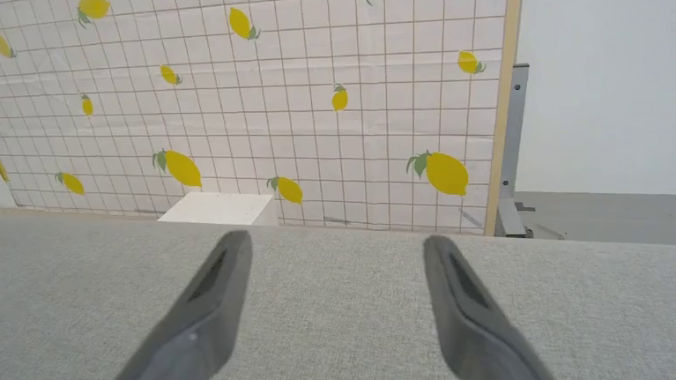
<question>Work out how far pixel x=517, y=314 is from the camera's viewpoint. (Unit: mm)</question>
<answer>~277 mm</answer>
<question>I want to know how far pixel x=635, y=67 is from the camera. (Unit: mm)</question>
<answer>~883 mm</answer>
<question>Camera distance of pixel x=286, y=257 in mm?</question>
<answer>~362 mm</answer>
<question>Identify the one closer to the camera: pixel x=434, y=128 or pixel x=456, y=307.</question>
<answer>Pixel x=456, y=307</answer>
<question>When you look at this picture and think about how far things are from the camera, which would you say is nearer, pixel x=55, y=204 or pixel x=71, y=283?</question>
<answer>Pixel x=71, y=283</answer>
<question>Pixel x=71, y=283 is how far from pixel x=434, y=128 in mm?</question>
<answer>~665 mm</answer>
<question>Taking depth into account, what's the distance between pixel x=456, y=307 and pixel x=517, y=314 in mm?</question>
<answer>~220 mm</answer>
